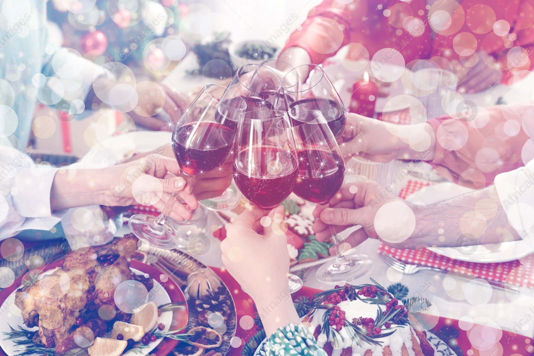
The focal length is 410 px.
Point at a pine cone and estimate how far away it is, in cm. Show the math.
Position in the image: (213, 306)
Edge pixels: (199, 315), (228, 297)
Apparent size = sqrt((228 - 199)^2 + (315 - 297)^2) = 34 px
True size: about 4.2 cm
Depth = focal length * true size / apparent size = 410 * 4.2 / 34 = 50.6 cm
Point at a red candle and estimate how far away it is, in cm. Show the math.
Position in the image: (363, 97)
Edge pixels: (362, 114), (366, 72)
Apparent size = sqrt((366 - 362)^2 + (114 - 72)^2) = 42 px
True size: about 7.7 cm
Depth = focal length * true size / apparent size = 410 * 7.7 / 42 = 75.2 cm
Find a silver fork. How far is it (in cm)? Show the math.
Position in the image: (420, 267)
Edge pixels: (380, 257), (518, 289)
Apparent size = sqrt((518 - 380)^2 + (289 - 257)^2) = 142 px
True size: about 19.1 cm
Depth = focal length * true size / apparent size = 410 * 19.1 / 142 = 55.1 cm
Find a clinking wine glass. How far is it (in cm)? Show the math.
Position in the image: (265, 162)
Edge pixels: (257, 110), (291, 291)
Apparent size = sqrt((291 - 257)^2 + (291 - 110)^2) = 184 px
True size: about 20.5 cm
Depth = focal length * true size / apparent size = 410 * 20.5 / 184 = 45.7 cm
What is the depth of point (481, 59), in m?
0.992
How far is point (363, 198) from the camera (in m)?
0.584
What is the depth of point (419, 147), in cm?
74.2
